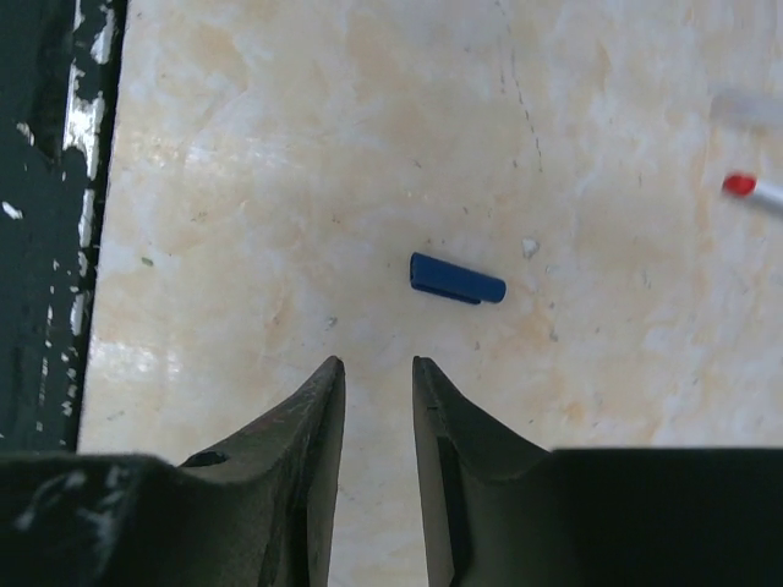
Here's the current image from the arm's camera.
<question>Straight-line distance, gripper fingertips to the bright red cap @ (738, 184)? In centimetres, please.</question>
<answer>It measures 19.3 cm.</answer>
